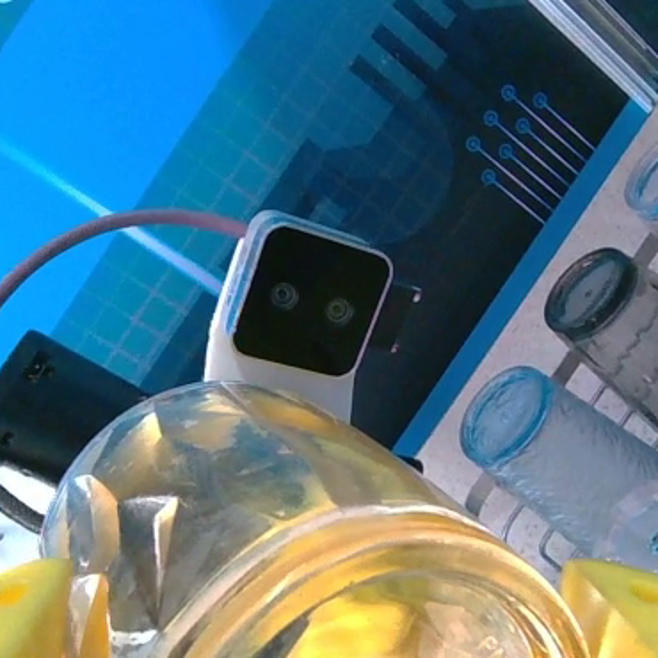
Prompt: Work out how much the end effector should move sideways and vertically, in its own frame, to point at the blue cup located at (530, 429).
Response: right by 4.5 inches, down by 5.5 inches

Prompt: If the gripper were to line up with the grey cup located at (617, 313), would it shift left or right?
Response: right

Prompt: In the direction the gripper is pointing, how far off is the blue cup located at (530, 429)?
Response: about 9.9 inches

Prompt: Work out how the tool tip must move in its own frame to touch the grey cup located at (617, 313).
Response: right by 6.4 inches, down by 3.4 inches, forward by 11.1 inches

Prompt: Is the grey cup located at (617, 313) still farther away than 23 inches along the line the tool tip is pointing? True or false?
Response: false

